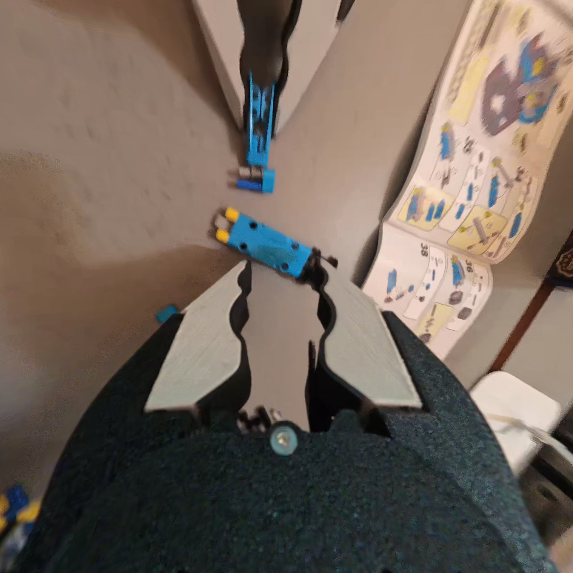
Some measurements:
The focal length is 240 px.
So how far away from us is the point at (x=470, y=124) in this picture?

186 millimeters

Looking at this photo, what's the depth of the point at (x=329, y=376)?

70 millimeters

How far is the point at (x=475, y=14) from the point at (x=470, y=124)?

71 millimeters

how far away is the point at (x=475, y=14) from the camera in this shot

172 millimeters

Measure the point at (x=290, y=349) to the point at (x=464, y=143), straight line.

218 millimeters

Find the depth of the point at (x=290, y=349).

221 millimeters

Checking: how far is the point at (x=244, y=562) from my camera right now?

37 millimeters

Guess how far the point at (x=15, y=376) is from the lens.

180 millimeters

